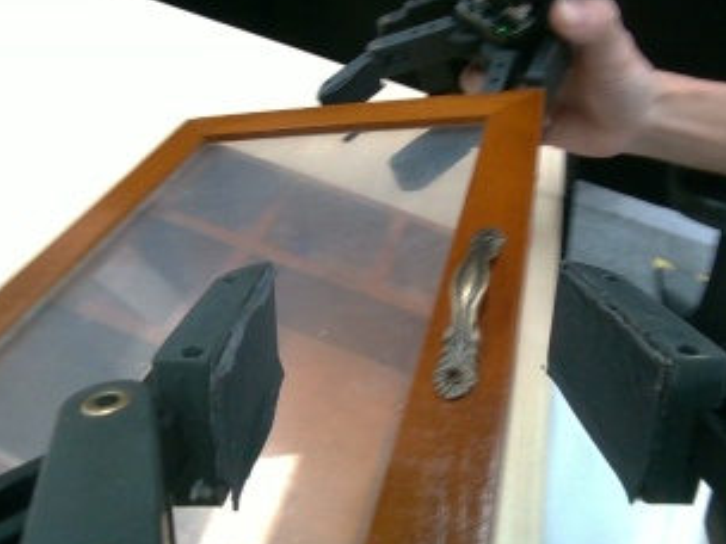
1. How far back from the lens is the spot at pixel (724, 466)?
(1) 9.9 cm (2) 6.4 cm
(2) 6.4 cm
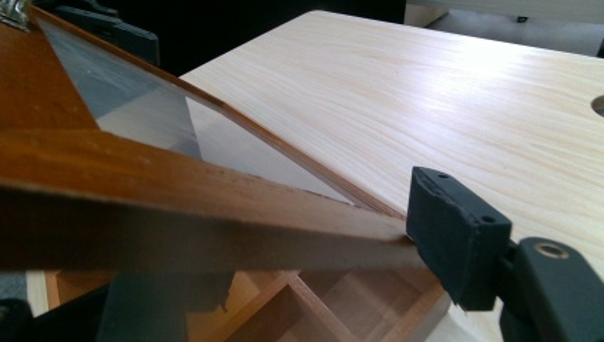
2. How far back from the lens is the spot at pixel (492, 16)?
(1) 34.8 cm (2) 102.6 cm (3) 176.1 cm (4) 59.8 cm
(3) 176.1 cm
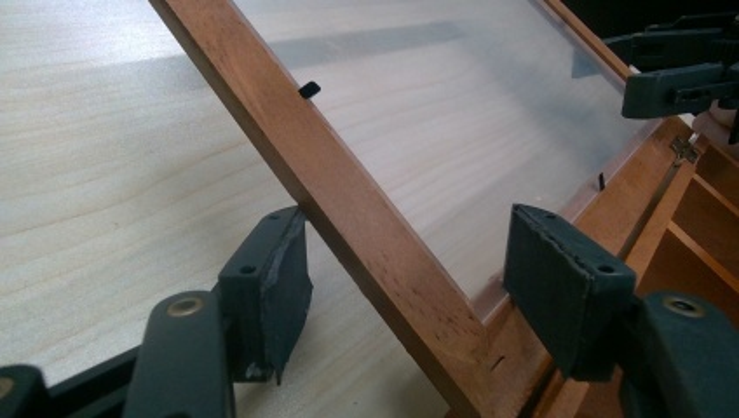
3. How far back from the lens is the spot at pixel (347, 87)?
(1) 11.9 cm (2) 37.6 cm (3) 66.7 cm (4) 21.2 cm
(4) 21.2 cm
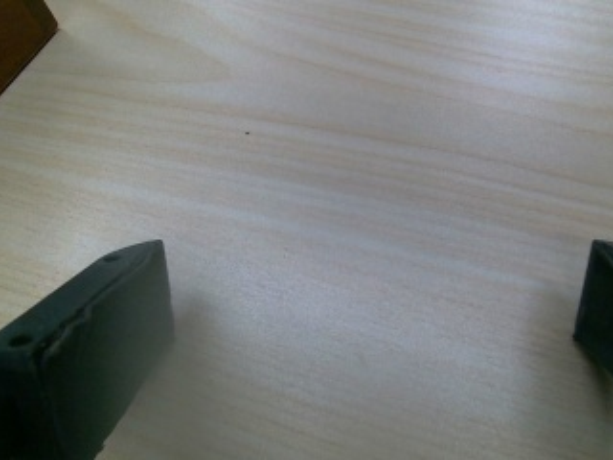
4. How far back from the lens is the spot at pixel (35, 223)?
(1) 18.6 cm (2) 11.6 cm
(2) 11.6 cm
